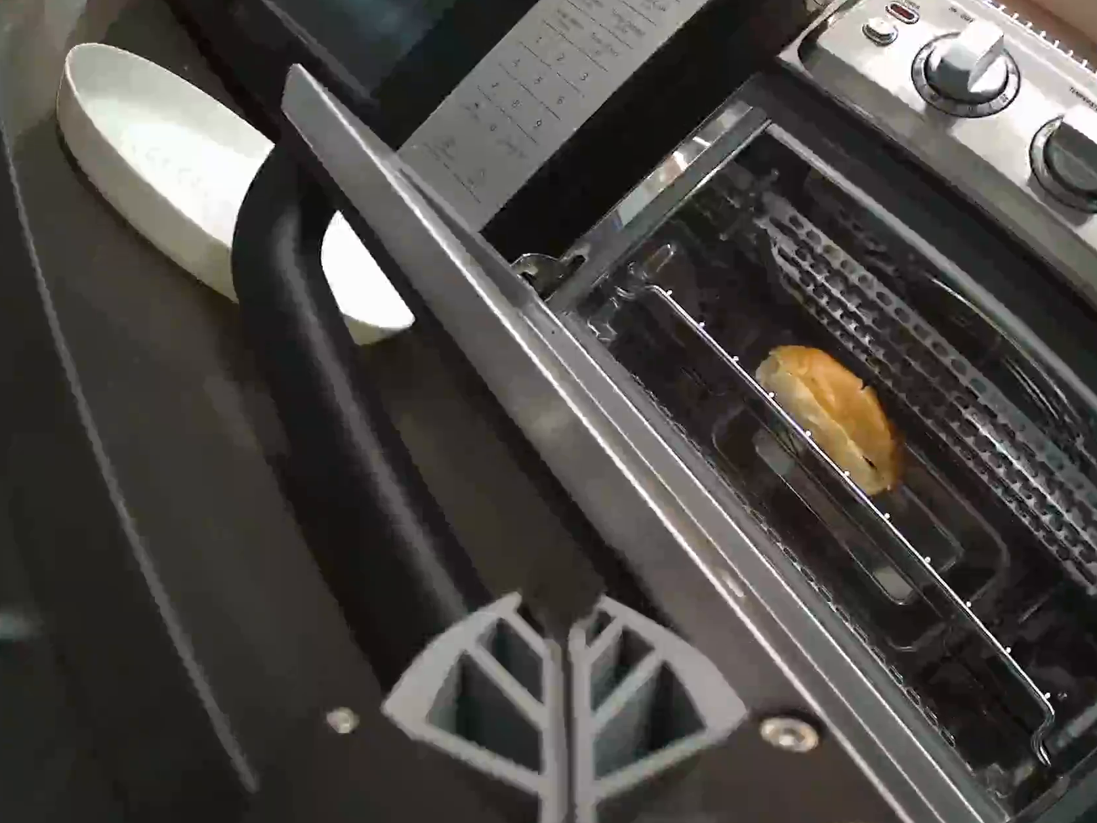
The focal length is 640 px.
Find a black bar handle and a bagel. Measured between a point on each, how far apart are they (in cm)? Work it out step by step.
Black bar handle: pixel (311, 365), depth ≈ 16.7 cm
Bagel: pixel (836, 416), depth ≈ 32.3 cm
Difference in the image plane ≈ 20.9 cm
Depth difference = 32.3 - 16.7 = 15.6 cm
Total distance = √(difference in the image plane² + depth difference²) = √(20.9² + 15.6²) = 26.1 cm
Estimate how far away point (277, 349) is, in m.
0.172
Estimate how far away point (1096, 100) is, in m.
0.251
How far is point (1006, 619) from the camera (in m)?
0.453
